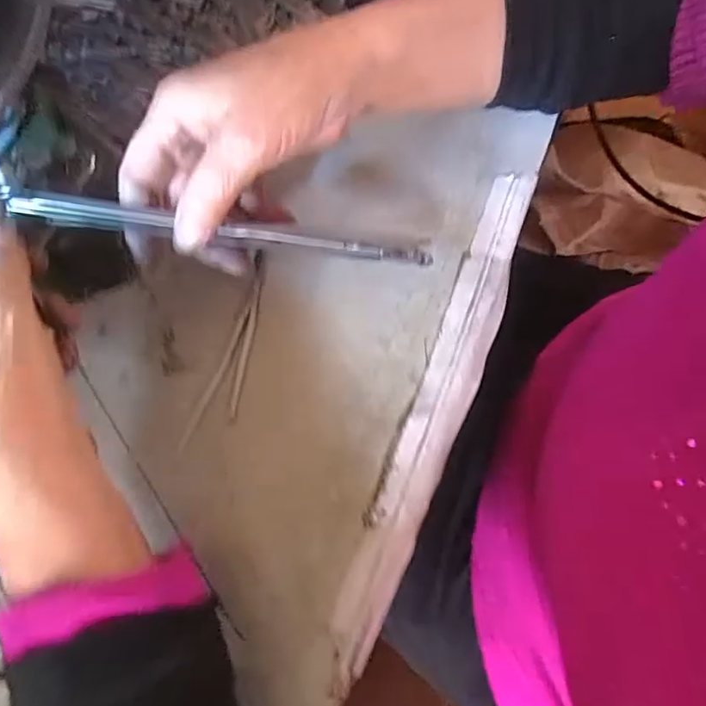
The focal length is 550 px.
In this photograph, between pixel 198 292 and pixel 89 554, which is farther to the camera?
pixel 198 292

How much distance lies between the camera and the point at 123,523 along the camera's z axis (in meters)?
0.192

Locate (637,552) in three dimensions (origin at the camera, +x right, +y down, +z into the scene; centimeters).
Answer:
(10.4, 7.3, 20.4)

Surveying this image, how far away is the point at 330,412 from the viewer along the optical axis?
27.2 cm

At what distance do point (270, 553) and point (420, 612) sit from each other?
179 millimetres

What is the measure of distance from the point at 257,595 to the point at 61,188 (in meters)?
0.213

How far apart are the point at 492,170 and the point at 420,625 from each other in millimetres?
297

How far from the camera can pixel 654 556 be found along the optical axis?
19.6 cm

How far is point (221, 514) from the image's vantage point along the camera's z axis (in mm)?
252

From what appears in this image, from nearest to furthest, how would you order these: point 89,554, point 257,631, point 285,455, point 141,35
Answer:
1. point 89,554
2. point 257,631
3. point 285,455
4. point 141,35

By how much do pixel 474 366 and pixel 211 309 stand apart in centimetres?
13.7

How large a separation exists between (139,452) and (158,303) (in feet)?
0.255

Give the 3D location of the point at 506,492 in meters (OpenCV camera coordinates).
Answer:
(0.092, 0.083, 0.333)

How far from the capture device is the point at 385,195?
1.015ft

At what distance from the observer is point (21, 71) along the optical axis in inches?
9.18

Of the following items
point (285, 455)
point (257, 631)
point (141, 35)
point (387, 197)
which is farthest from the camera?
point (141, 35)

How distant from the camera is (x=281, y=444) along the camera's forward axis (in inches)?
10.48

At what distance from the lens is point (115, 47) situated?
335 mm

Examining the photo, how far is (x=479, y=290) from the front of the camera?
28.4 centimetres

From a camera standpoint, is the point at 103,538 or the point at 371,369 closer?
the point at 103,538

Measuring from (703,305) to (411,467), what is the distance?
0.467 feet

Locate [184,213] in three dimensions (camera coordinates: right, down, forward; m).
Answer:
(-0.074, -0.061, 0.241)

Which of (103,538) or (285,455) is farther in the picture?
(285,455)
